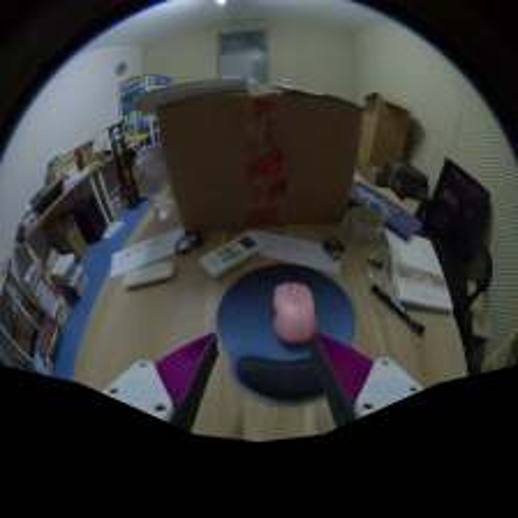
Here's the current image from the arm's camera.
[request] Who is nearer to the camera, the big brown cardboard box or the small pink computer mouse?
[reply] small pink computer mouse
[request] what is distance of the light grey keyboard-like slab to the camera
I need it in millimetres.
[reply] 404
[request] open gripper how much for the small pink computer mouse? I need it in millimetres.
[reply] 57
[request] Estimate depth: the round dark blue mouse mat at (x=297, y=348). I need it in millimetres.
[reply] 274
